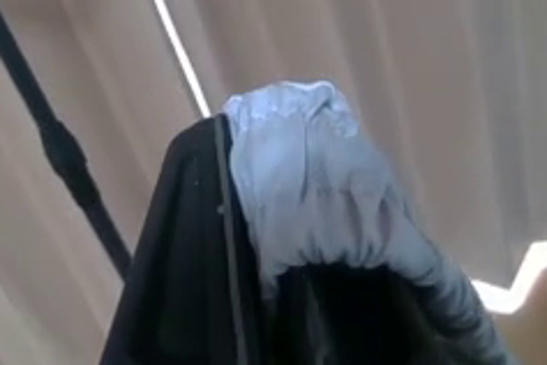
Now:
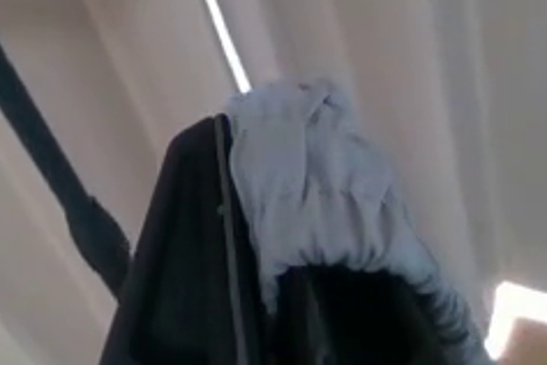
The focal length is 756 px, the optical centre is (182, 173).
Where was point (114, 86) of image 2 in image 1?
[88, 72]
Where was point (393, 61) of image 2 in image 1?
[311, 55]
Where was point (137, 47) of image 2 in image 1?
[105, 40]
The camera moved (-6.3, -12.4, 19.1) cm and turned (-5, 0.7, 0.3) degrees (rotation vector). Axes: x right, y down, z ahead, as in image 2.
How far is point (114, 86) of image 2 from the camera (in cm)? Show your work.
Same point in image 1: (88, 72)
Lens distortion: small
Without the rotation = (88, 72) rotated by (5, -0.7, -0.3) degrees = (76, 4)
Parallax in y = 4 - 86 = -82 px
Pixels from centre = 4 - 173 = -169 px
Depth = (focal length * move down - pixels from centre * move ahead) / parallax = (756 * (-12.4) - (-169) * 19.1) / (-82) = (-9374.4 - (-3227.9)) / (-82) = -6146.5 / (-82) = 75.0 cm
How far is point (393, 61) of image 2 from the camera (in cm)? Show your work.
Same point in image 1: (311, 55)
Lens distortion: small
Without the rotation = (311, 55) rotated by (5, -0.7, -0.3) degrees = (303, -14)
Parallax in x = 303 - 393 = -90 px
Pixels from centre = 303 - 182 = 121 px
Depth = (focal length * move right - pixels from centre * move ahead) / parallax = (756 * (-6.3) - 121 * 19.1) / (-90) = (-4762.8 - 2311.1) / (-90) = -7073.9 / (-90) = 78.6 cm
